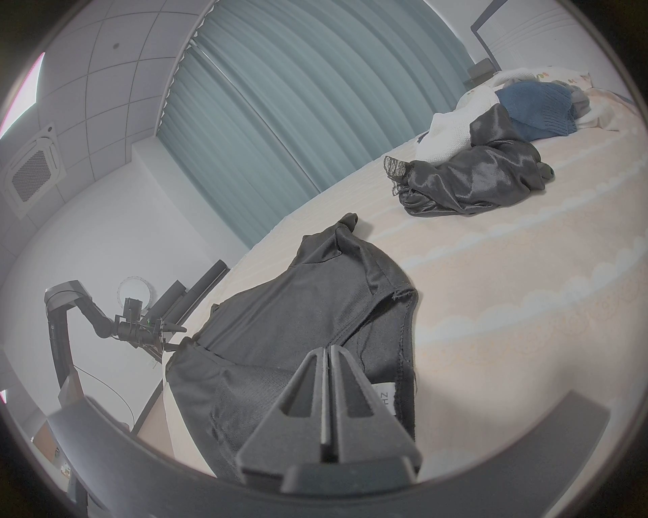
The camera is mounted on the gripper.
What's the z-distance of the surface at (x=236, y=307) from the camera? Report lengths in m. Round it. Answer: Roughly 0.38 m.
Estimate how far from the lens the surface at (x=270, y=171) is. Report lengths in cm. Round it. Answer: I'd say 166 cm.
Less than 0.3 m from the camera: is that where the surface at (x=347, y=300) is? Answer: yep
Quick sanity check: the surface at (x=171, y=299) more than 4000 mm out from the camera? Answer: nope
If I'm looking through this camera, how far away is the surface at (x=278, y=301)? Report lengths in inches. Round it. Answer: 11 in or so.
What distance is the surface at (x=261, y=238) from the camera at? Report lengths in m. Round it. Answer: The camera is 2.41 m from the surface at (x=261, y=238).
